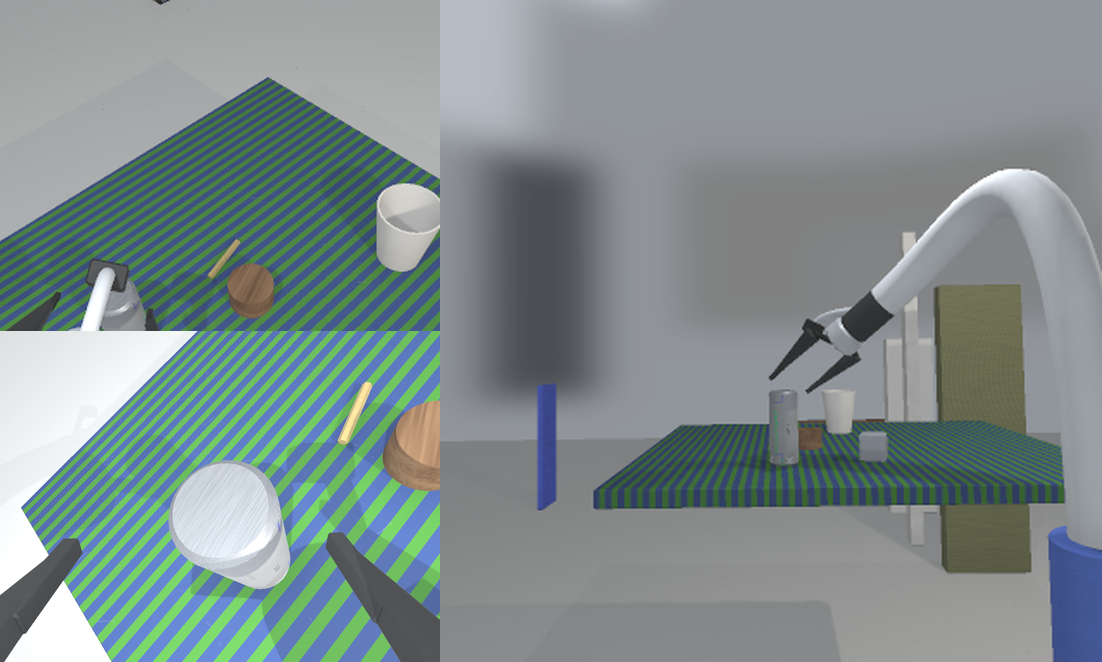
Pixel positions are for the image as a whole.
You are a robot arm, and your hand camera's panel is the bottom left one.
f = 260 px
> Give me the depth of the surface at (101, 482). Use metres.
0.325 m
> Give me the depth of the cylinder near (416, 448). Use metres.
0.194 m
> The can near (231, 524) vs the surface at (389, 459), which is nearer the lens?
the can near (231, 524)
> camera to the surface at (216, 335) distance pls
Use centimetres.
37.3 cm
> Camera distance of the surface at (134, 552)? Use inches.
10.7 in
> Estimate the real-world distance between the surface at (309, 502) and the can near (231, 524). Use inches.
6.0 in
